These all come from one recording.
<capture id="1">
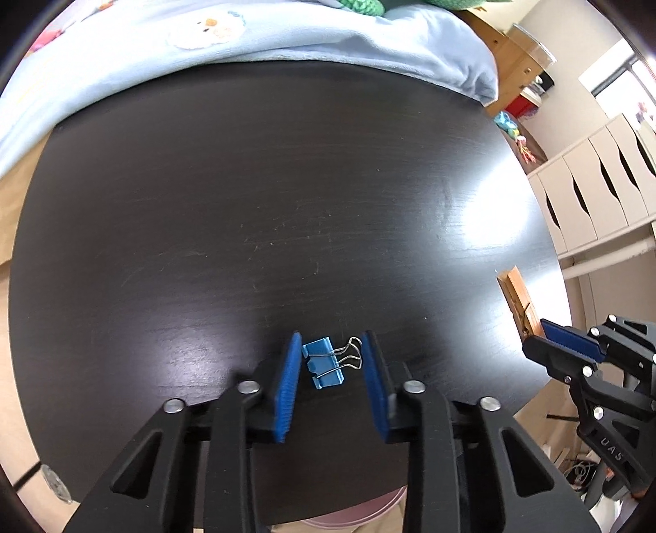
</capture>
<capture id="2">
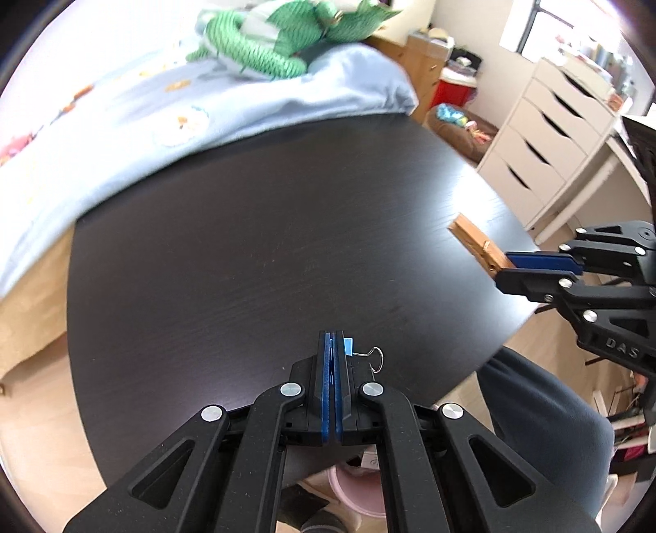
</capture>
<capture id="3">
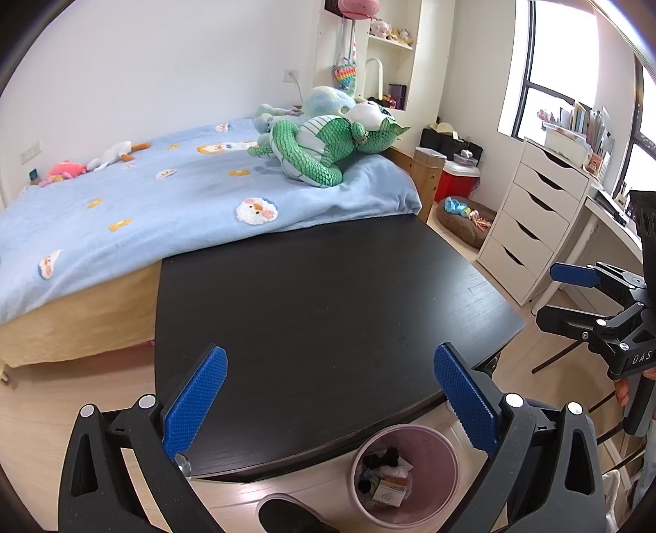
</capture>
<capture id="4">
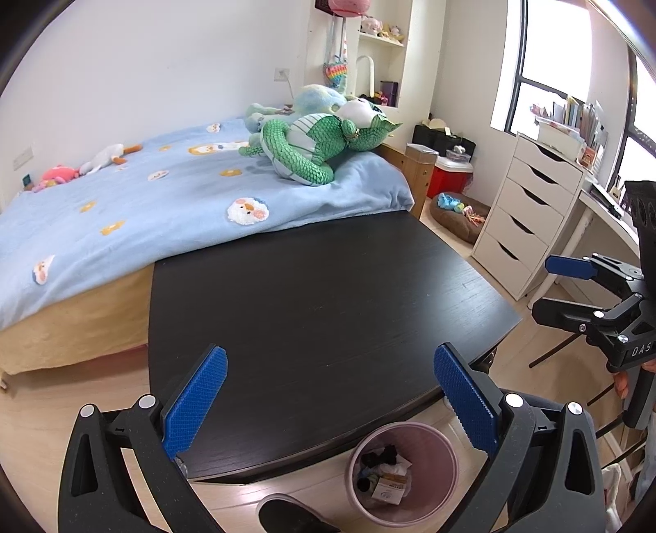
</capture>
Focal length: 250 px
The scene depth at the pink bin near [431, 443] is 39.5 cm.
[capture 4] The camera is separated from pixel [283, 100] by 124.1 cm.
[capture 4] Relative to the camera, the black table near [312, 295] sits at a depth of 37.7 cm.
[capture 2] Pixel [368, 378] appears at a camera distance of 8.8 cm.
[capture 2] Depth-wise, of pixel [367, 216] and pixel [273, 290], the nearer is pixel [273, 290].
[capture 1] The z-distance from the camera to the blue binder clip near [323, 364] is 12.6 cm.
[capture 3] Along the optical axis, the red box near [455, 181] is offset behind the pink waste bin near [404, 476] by 102.8 cm.
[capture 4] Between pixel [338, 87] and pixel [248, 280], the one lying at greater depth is pixel [338, 87].
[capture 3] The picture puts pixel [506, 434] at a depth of 5.0 cm.
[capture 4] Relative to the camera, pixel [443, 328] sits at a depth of 34.7 cm.
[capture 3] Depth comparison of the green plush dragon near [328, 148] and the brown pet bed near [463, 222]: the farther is the brown pet bed.
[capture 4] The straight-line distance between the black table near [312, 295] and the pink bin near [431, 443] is 37.9 cm.
